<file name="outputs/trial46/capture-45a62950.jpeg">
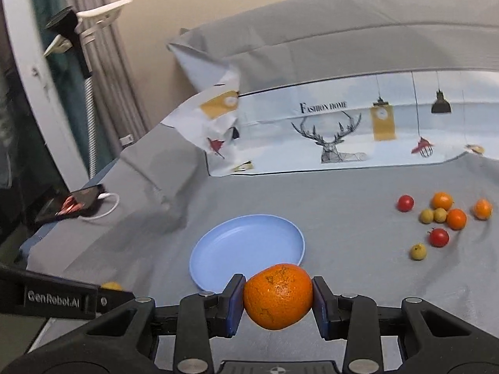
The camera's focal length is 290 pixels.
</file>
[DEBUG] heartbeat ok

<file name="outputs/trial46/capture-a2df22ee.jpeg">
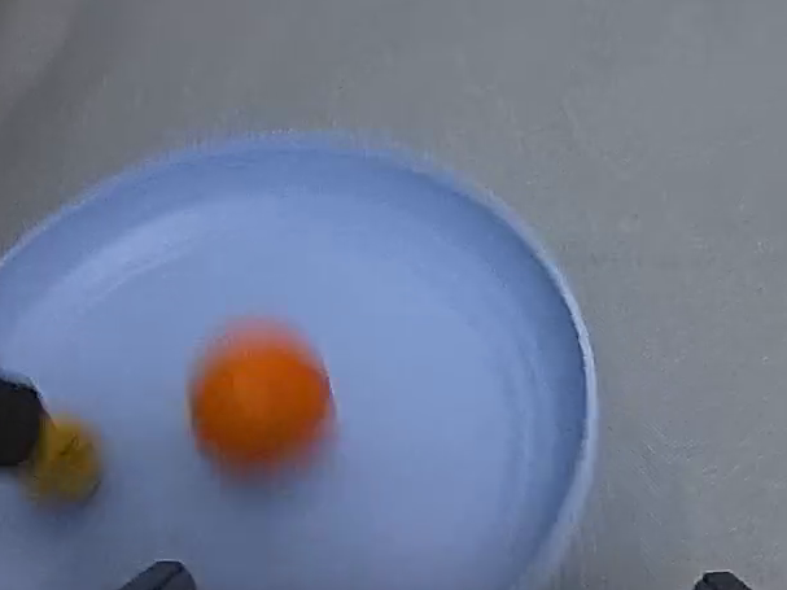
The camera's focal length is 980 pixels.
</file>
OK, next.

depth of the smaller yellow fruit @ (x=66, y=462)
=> 245 millimetres
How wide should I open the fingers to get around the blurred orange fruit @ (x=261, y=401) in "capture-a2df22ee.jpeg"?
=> 38 millimetres
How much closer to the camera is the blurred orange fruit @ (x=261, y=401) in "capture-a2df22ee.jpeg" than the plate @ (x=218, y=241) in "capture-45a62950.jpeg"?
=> 291 millimetres
